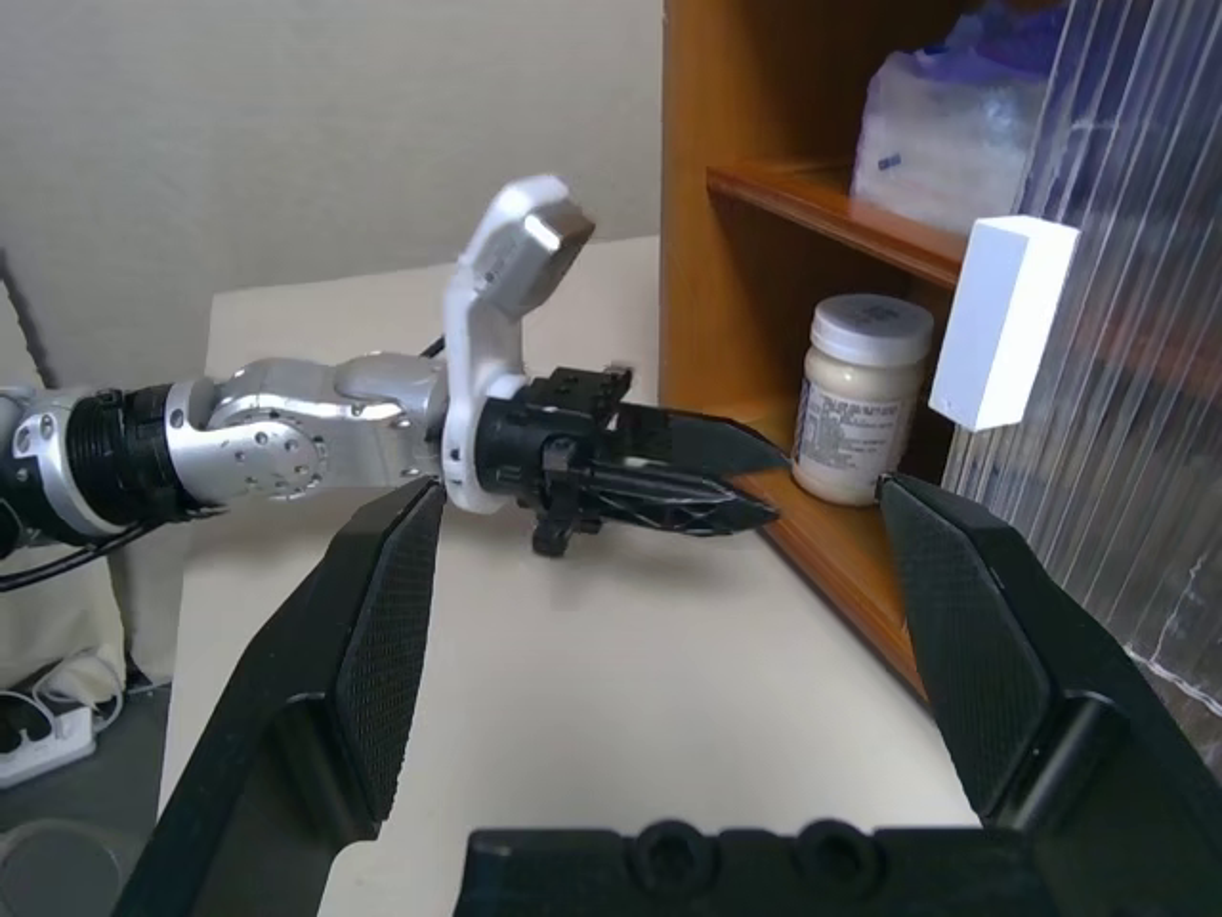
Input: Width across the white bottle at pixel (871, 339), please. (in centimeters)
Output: 4.8 centimeters
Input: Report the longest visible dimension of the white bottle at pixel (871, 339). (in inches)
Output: 3.9 inches
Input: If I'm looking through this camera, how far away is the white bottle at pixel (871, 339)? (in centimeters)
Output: 31.5 centimeters
